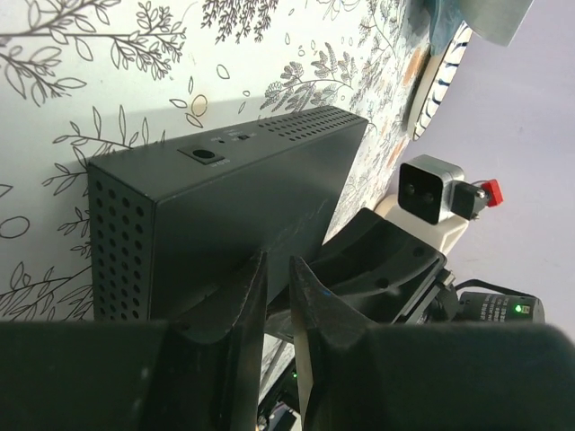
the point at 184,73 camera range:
10.2 cm
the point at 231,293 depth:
9.8 cm
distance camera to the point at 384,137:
40.9 cm
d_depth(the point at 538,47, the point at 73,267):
42.3 cm
